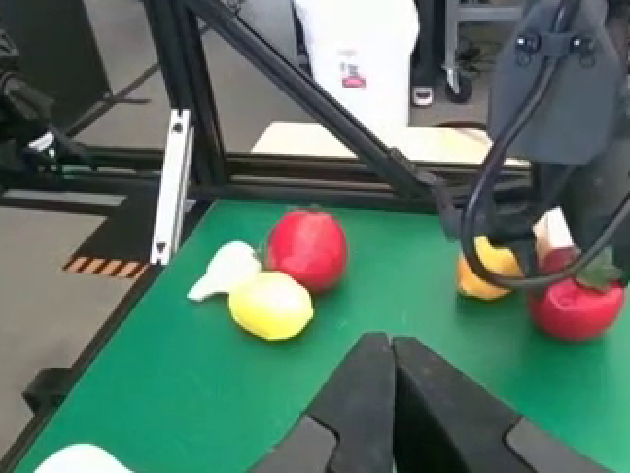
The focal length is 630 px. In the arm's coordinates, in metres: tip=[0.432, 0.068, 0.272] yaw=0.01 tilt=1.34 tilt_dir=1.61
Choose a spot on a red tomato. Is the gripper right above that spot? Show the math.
Red tomato: pixel (306, 244)
Going straight down, the gripper lands: below the image
Gap right in the image: about -0.055 m
Gap up in the image: about 0.343 m
Image right, in the arm's axes = (cos(yaw), sin(yaw)) = (cos(0.01), sin(0.01)) = (1.000, 0.010)
Image up, in the arm's axes = (-sin(yaw), cos(yaw)) = (-0.010, 1.000)
Move = gap right * image right + gap up * image up = -0.055 * (1.000, 0.010) + 0.343 * (-0.010, 1.000) = (-0.058, 0.342) m
Goal = tip + move = (0.432, 0.068) + (-0.058, 0.342) = (0.374, 0.410) m
Distance to move = sqrt((-0.058)^2 + 0.342^2) = 0.347 m
Lined up (within 0.02 m)? 0.347 >= 0.02, so no
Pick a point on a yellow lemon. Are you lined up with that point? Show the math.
Yellow lemon: pixel (267, 302)
Going straight down, the gripper lands: below the image
Gap right in the image: about -0.086 m
Gap up in the image: about 0.297 m
Image right, in the arm's axes = (cos(yaw), sin(yaw)) = (cos(0.01), sin(0.01)) = (1.000, 0.010)
Image up, in the arm's axes = (-sin(yaw), cos(yaw)) = (-0.010, 1.000)
Move = gap right * image right + gap up * image up = -0.086 * (1.000, 0.010) + 0.297 * (-0.010, 1.000) = (-0.089, 0.296) m
Goal = tip + move = (0.432, 0.068) + (-0.089, 0.296) = (0.343, 0.364) m
Distance to move = sqrt((-0.089)^2 + 0.296^2) = 0.309 m
Lined up (within 0.02 m)? 0.309 >= 0.02, so no
